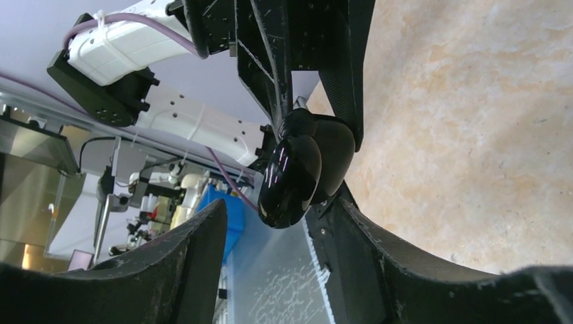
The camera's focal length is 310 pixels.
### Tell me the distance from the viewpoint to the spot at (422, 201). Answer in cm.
Looks like 37.7 centimeters.

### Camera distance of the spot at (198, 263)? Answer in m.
It's about 0.094 meters away.

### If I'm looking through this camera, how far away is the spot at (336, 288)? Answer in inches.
It's 18.1 inches away.

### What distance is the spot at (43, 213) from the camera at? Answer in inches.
The camera is 149.4 inches from the spot at (43, 213).

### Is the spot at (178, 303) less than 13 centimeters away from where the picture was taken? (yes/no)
yes

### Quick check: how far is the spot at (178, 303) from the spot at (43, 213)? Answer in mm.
About 4811 millimeters, straight-line.

